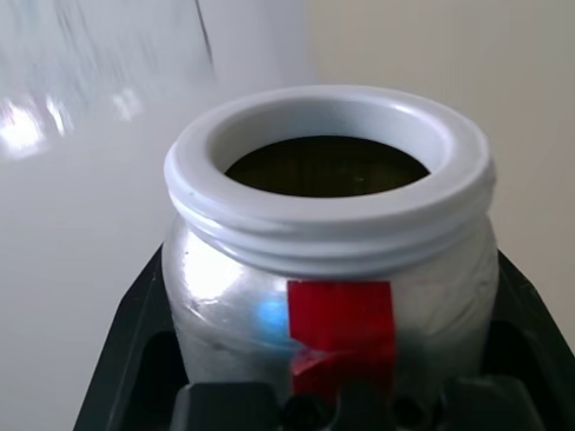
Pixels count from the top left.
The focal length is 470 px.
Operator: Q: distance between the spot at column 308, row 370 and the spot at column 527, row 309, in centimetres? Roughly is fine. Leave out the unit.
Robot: 4
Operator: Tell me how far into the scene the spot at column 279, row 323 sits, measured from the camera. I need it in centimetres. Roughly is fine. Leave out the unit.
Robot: 7
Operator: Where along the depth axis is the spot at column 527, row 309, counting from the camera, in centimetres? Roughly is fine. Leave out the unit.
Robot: 8
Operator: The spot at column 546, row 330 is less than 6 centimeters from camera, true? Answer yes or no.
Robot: no
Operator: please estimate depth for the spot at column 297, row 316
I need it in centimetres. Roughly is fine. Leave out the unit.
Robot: 7
